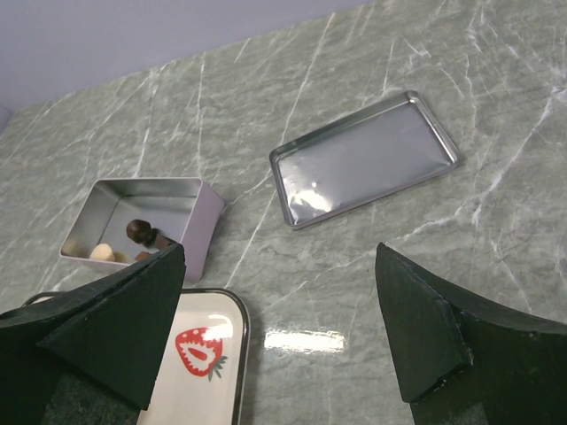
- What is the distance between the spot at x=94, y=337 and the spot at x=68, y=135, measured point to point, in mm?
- 723 mm
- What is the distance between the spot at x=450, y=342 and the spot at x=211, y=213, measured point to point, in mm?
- 363 mm
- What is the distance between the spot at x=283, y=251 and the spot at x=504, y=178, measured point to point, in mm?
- 231 mm
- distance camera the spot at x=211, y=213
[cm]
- 41.5 cm
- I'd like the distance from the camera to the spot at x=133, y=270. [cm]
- 11.1 cm
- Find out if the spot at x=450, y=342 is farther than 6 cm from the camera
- yes
